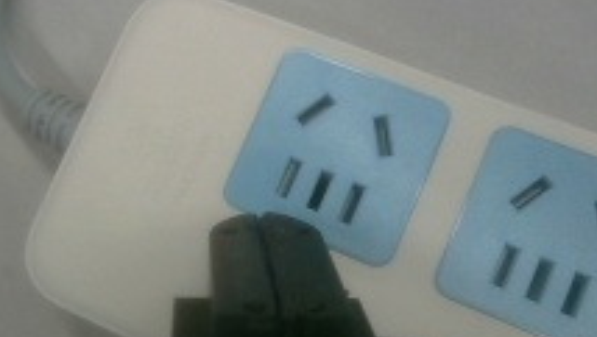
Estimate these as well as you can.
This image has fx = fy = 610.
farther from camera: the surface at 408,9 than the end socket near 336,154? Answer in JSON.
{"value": true}
